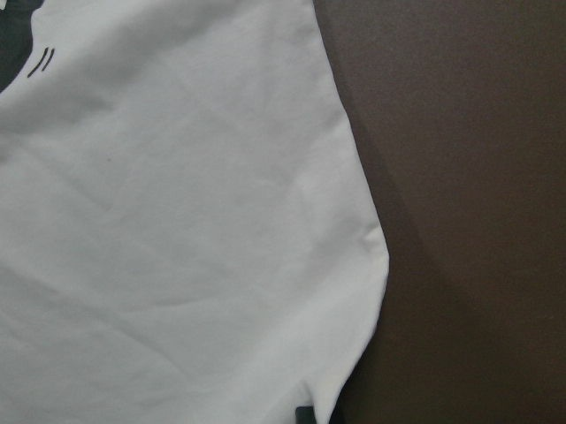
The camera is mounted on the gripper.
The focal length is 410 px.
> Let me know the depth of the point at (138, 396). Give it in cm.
It's roughly 22.3 centimeters from the lens.
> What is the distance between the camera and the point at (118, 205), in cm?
The point at (118, 205) sits about 22.9 centimeters away.
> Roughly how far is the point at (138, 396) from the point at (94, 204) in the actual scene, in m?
I'd say 0.109 meters.
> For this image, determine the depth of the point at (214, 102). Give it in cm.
Close to 22.3 centimeters.
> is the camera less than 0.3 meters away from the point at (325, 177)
yes
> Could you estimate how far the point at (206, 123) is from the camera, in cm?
Approximately 22.3 centimeters.
